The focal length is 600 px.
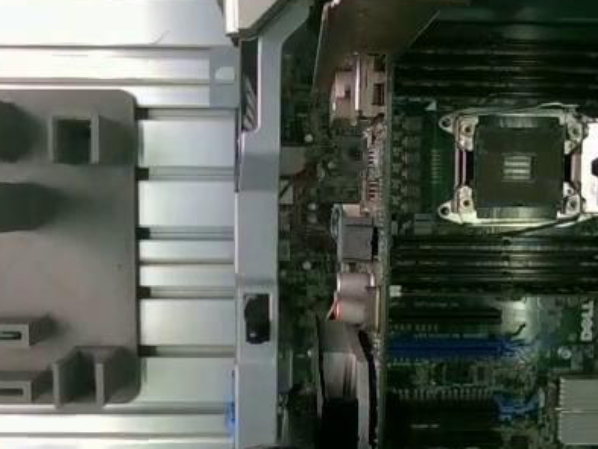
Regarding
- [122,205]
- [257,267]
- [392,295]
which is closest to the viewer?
[257,267]

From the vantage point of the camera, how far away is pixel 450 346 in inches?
15.08

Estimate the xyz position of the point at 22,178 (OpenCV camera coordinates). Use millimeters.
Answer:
(-181, -30, 394)

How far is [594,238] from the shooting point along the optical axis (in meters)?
0.38

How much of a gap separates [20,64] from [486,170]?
31.2 centimetres

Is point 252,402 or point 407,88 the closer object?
point 252,402

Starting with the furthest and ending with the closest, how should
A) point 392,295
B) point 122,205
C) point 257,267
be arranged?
point 122,205 > point 392,295 > point 257,267

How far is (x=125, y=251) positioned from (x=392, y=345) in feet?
0.61

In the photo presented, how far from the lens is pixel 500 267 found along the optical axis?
0.38 meters

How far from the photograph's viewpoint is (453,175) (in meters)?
0.38

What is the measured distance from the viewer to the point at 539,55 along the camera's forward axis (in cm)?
37.4

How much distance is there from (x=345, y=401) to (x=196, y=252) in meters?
0.28

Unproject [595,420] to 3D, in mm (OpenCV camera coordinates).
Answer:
(195, 129, 382)

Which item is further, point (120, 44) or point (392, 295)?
point (120, 44)

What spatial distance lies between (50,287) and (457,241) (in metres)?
0.27

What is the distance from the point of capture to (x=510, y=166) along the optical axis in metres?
0.38

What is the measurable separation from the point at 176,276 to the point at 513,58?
261 mm

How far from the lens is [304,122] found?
14.89 inches

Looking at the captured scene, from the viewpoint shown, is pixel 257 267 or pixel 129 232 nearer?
pixel 257 267

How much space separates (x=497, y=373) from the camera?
0.39 meters

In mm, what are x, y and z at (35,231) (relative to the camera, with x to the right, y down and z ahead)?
(-173, 5, 396)

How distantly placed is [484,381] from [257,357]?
211mm

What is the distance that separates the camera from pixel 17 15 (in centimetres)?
39.6
